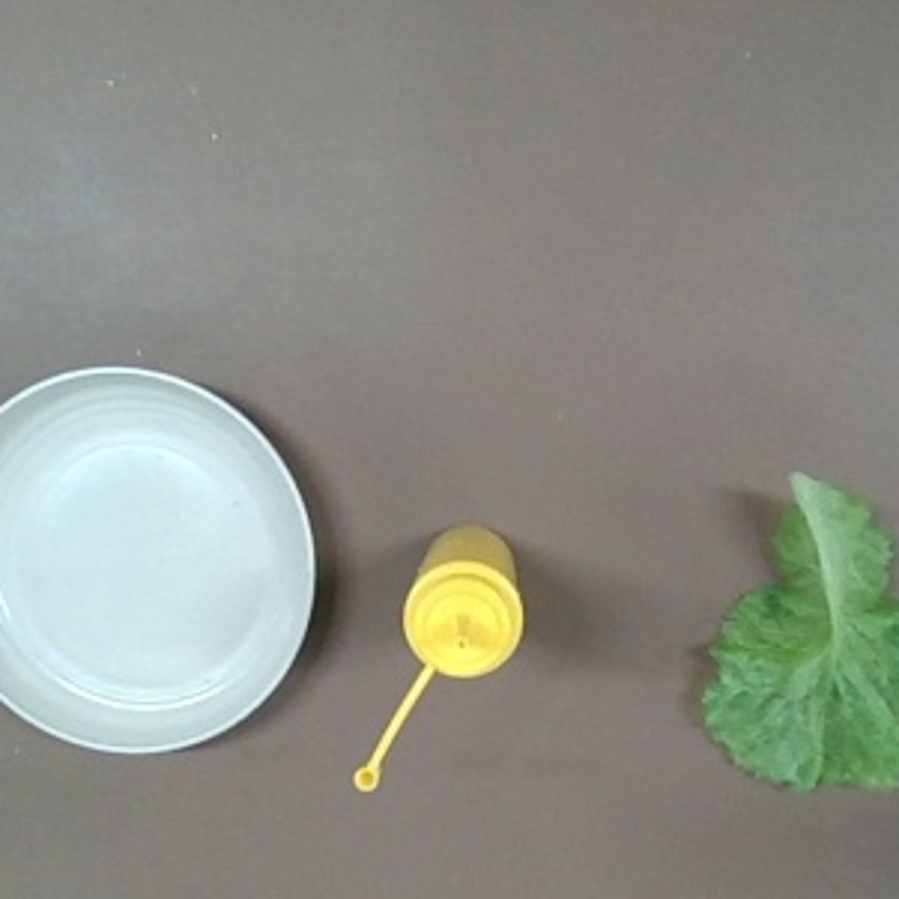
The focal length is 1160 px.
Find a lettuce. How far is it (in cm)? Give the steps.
Location: (816, 652)
Edges: (797, 791), (850, 494)
Size in pixels = √((850 − 797)² + (791 − 494)²) = 302 px
Real size ≈ 15.7 cm
Distance from the camera = focal length × real size / size in pixels = 1160 × 15.7 / 302 = 60.3 cm
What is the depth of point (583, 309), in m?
0.582
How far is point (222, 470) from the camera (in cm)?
59.6
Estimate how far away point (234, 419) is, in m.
0.579
